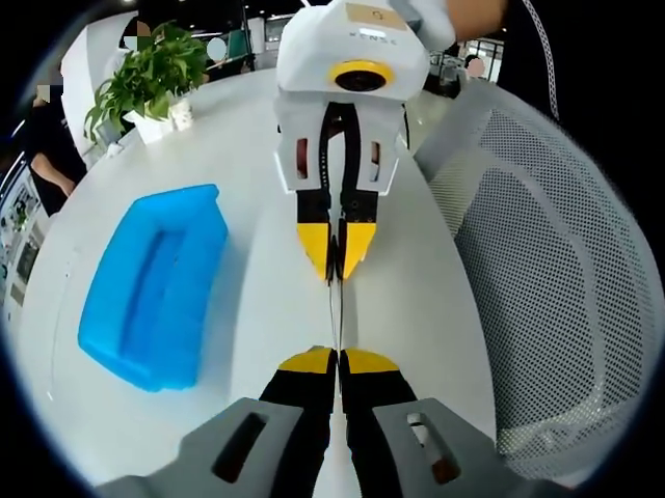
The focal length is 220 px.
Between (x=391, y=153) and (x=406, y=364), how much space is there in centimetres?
14.4

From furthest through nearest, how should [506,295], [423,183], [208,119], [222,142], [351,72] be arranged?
[208,119]
[222,142]
[423,183]
[506,295]
[351,72]

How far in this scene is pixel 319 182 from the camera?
132mm

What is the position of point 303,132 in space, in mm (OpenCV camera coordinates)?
(-20, -72, 119)

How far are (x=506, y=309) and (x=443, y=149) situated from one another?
0.721 feet

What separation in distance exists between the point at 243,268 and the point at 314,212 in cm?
8.5

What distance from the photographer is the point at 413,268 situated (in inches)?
7.00

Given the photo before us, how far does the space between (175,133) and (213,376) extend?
601 millimetres

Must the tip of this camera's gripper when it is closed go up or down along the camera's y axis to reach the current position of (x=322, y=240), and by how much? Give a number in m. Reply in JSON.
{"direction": "up", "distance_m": 0.065}

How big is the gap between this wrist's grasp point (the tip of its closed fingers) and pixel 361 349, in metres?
0.03

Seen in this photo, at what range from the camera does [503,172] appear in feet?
0.58

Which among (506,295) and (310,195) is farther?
(506,295)

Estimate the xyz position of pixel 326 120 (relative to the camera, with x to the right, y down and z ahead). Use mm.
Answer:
(-6, -79, 118)

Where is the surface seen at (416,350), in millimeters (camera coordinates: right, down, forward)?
(57, 71, 137)

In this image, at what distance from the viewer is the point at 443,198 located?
0.849ft

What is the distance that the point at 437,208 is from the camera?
0.733 feet

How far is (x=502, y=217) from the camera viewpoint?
0.18 meters

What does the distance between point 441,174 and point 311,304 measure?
0.24 meters

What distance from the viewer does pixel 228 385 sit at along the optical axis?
118mm

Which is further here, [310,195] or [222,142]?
[222,142]

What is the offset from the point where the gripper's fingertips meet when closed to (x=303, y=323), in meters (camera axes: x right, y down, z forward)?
(-0.027, -0.006, 0.034)

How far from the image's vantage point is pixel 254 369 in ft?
0.42

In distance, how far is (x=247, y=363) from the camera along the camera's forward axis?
0.423ft

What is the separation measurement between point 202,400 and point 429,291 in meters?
0.20

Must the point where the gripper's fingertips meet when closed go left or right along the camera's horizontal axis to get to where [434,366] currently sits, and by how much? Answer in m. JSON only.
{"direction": "right", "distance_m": 0.066}

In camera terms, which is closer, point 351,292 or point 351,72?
point 351,72

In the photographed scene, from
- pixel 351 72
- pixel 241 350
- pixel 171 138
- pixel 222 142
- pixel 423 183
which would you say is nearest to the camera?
pixel 351 72
